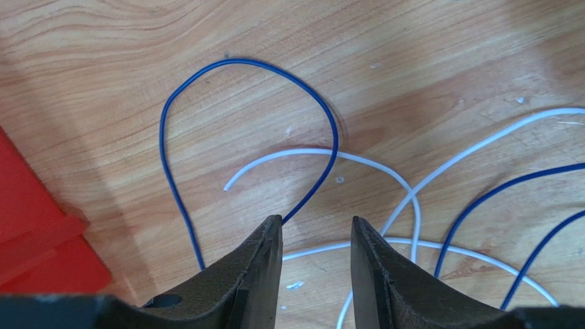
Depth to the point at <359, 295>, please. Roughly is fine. 11 cm
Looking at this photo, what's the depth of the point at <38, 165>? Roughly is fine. 20 cm
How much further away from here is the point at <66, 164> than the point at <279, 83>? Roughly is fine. 4 cm
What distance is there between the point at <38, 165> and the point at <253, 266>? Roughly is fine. 16 cm
